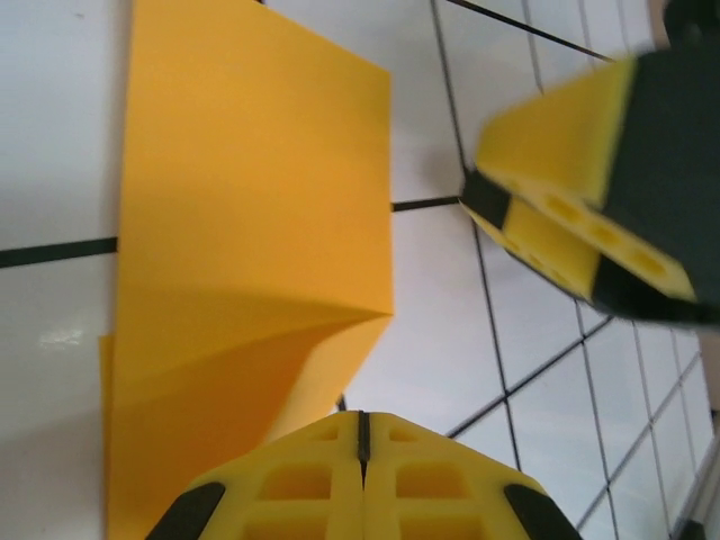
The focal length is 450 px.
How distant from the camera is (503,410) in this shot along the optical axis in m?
0.22

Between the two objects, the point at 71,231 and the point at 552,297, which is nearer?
the point at 71,231

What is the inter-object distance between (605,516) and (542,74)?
288 millimetres

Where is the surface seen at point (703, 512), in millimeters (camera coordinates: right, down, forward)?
(337, 234, 431)

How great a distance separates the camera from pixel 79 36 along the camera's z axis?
0.11 metres

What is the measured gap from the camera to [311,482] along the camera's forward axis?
0.239 ft

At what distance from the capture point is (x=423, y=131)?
0.20 m

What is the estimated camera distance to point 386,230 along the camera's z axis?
0.574 ft

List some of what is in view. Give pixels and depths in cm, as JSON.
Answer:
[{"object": "folded orange-yellow paper wedge", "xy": [249, 203], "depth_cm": 13.6}]

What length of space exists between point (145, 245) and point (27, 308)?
29 mm

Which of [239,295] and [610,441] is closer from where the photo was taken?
[239,295]

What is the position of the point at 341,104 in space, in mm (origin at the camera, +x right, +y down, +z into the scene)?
(-6, -63, 165)

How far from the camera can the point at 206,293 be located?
0.12m

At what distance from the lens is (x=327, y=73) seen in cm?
16.2

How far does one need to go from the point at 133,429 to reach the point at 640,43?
54.1 centimetres

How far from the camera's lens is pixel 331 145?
0.525 ft

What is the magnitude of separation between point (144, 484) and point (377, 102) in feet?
0.50

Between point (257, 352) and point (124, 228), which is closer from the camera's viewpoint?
point (124, 228)
